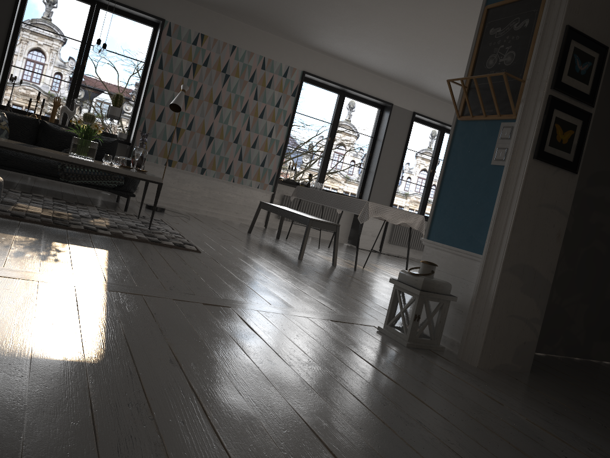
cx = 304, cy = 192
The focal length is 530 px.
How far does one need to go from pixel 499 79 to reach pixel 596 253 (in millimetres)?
1615

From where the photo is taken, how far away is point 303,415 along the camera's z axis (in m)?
1.68

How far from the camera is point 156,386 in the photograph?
1.63 meters

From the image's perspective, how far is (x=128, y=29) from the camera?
119 ft

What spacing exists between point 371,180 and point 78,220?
19.2 ft

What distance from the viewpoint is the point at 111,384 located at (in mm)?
1558

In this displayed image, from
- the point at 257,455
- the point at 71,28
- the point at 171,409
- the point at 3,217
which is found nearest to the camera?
the point at 257,455

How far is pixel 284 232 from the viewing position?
28.5 feet

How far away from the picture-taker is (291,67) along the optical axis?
8473 mm

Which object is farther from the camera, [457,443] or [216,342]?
[216,342]

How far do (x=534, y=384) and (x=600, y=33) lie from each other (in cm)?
200

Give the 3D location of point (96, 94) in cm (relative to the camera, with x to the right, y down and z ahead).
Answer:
(-1412, -667, 3574)

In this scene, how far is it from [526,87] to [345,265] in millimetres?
3541

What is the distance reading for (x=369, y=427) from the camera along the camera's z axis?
172cm

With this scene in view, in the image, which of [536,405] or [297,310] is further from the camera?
[297,310]

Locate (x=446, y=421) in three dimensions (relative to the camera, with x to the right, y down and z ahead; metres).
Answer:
(0.52, 0.84, 1.94)

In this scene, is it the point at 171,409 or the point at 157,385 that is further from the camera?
the point at 157,385

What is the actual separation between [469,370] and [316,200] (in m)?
4.23

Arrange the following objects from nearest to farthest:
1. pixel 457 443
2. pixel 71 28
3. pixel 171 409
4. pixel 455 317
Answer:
pixel 171 409 → pixel 457 443 → pixel 455 317 → pixel 71 28

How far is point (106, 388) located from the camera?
5.01 ft

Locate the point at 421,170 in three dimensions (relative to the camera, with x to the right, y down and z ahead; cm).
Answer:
(1063, -207, 4811)

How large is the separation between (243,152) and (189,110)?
3.49 ft

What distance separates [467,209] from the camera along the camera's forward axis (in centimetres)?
323
